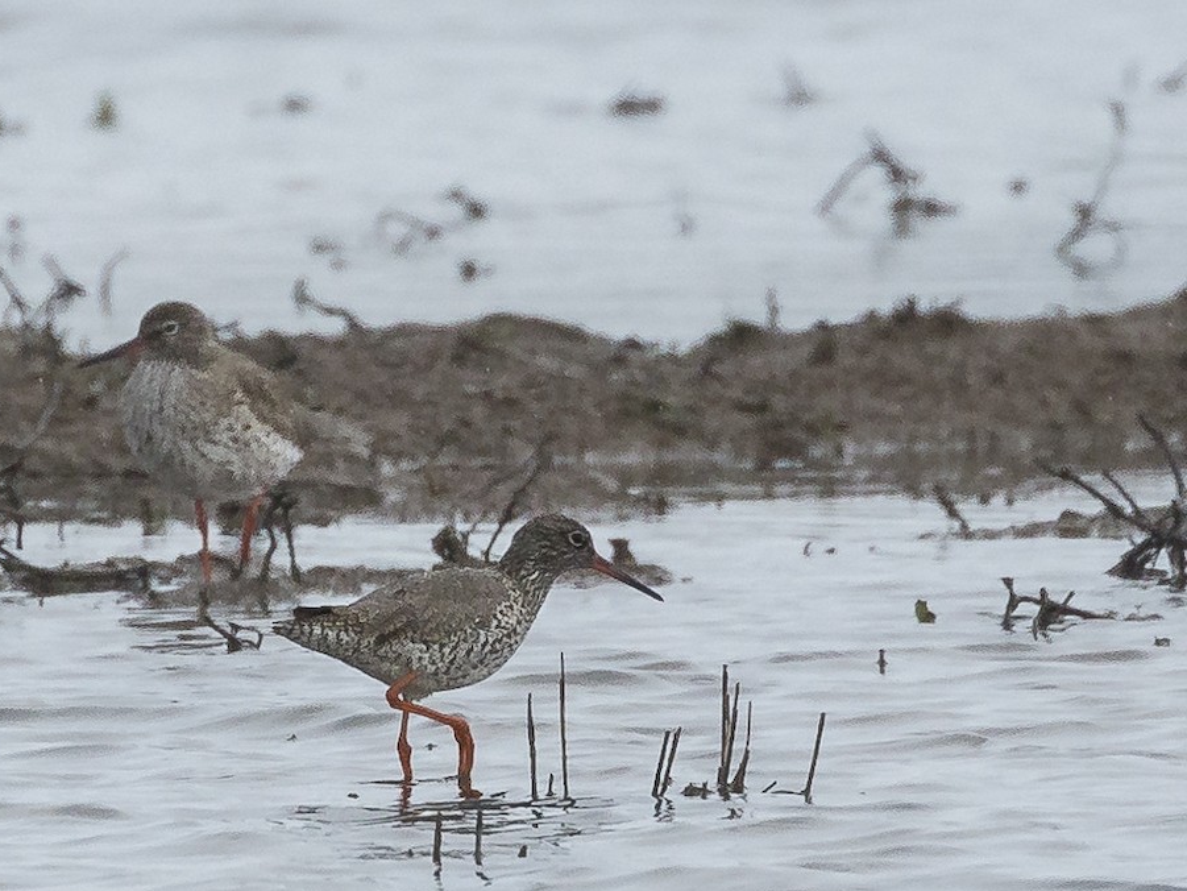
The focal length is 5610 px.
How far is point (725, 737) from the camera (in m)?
17.95
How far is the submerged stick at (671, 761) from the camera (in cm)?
1789.1
